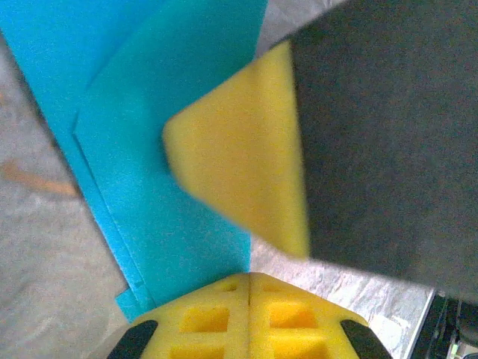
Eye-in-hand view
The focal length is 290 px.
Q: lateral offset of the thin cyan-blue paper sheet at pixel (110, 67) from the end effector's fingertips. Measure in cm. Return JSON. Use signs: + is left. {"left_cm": 3.0}
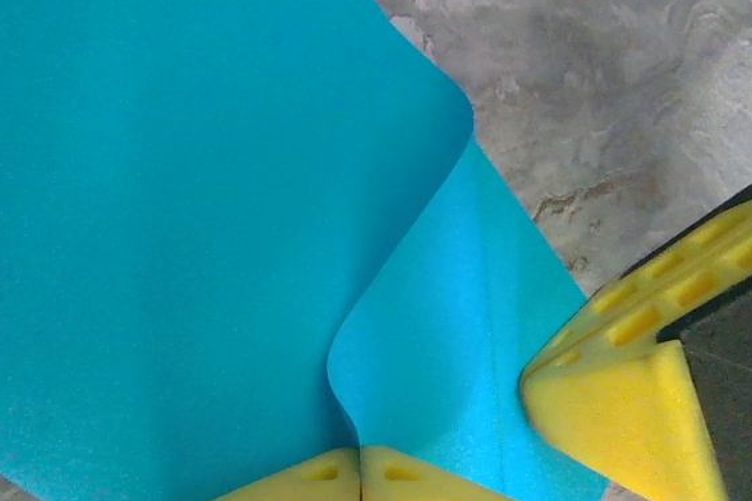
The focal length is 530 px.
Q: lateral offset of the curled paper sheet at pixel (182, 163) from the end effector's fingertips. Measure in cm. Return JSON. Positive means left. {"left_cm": 2.8}
